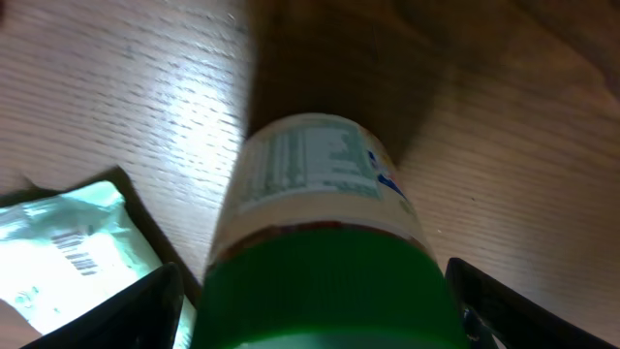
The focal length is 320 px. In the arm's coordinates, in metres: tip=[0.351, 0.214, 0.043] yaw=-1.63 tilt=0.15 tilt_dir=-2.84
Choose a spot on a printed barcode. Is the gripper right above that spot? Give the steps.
Printed barcode: at (68, 241)
Spot straight below the gripper: (301, 185)
Error right in the picture ~ -0.100 m
Error up in the picture ~ -0.017 m
Picture right, in the arm's axes = (cos(yaw), sin(yaw)) = (cos(-1.63), sin(-1.63)) = (-0.059, -0.998)
Picture up, in the arm's axes = (-sin(yaw), cos(yaw)) = (0.998, -0.059)
Move = error right * picture right + error up * picture up = -0.100 * (-0.059, -0.998) + (-0.017) * (0.998, -0.059) = (-0.011, 0.101) m
Goal = tip + move = (0.351, 0.214) + (-0.011, 0.101) = (0.340, 0.315) m
Length of the move = sqrt((-0.011)**2 + 0.101**2) = 0.102 m
Lined up (within 0.02 m)? 0.102 >= 0.02, so no
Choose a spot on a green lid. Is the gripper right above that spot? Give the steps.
Green lid: at (327, 287)
Spot straight below the gripper: (301, 185)
Error right in the picture ~ 0.003 m
Error up in the picture ~ 0.031 m, after correcting for the viewing angle (in raw pixels, the point is below the landing spot)
Picture right, in the arm's axes = (cos(yaw), sin(yaw)) = (cos(-1.63), sin(-1.63)) = (-0.059, -0.998)
Picture up, in the arm's axes = (-sin(yaw), cos(yaw)) = (0.998, -0.059)
Move = error right * picture right + error up * picture up = 0.003 * (-0.059, -0.998) + 0.031 * (0.998, -0.059) = (0.031, -0.005) m
Goal = tip + move = (0.351, 0.214) + (0.031, -0.005) = (0.382, 0.209) m
Length of the move = sqrt(0.031**2 + (-0.005)**2) = 0.031 m
Lined up (within 0.02 m)? 0.031 >= 0.02, so no
